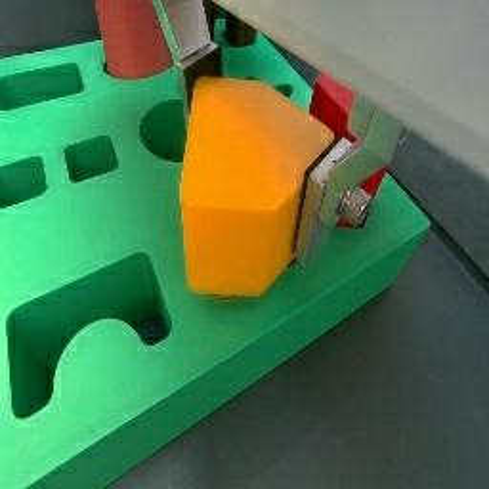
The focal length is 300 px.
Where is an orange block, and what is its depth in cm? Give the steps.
Location: (251, 148)
Opposite edges: (182, 179), (299, 197)
Apparent span = √((299 − 182)² + (197 − 179)²) = 118 px
Actual span ≈ 4.4 cm
Depth = focal length × actual span / apparent span = 300 × 4.4 / 118 = 11.2 cm
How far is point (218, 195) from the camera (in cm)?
10.5
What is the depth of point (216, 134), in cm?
12.4
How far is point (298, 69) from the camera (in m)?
0.34
